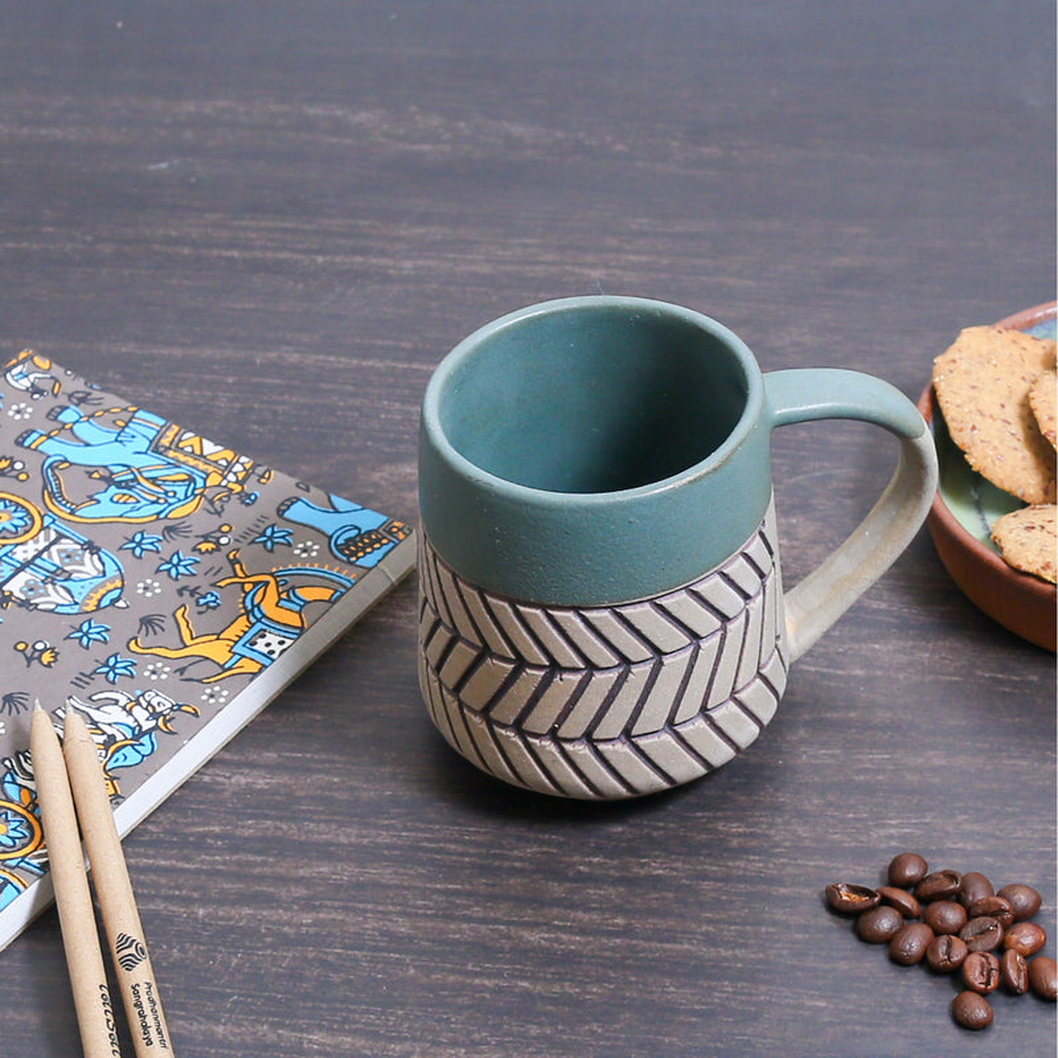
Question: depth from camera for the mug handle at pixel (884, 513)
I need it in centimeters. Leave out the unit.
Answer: 52.7

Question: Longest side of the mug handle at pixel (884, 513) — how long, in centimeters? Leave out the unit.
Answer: 6.9

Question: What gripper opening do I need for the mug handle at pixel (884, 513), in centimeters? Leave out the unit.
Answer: 4.1

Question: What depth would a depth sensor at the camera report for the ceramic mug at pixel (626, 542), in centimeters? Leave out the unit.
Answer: 46.9

